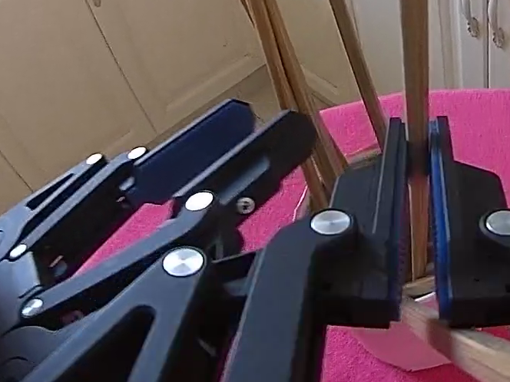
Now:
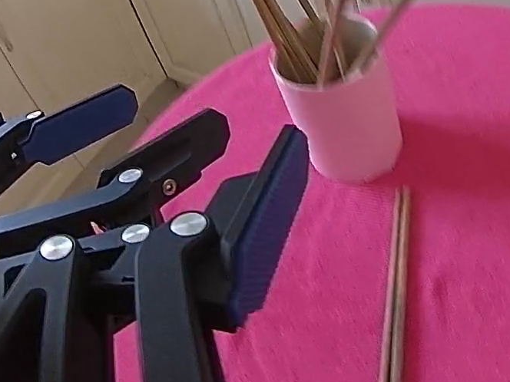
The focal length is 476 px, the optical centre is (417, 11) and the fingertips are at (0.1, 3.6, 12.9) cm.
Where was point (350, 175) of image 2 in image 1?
[394, 360]
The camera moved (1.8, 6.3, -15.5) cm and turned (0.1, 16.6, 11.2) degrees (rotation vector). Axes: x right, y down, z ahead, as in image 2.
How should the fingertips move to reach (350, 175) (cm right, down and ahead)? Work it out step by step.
In image 1: (394, 360)
Lens distortion: too large to triangulate
Estimated depth ~ 34.7 cm
Right of the camera ~ -5.1 cm
Down from the camera ~ 12.6 cm
Offset = (right, down, depth) - fingertips = (-5.1, 12.6, 34.7) - (0.1, 3.6, 12.9) = (-5.2, 9.0, 21.8) cm
Between the fingers? no
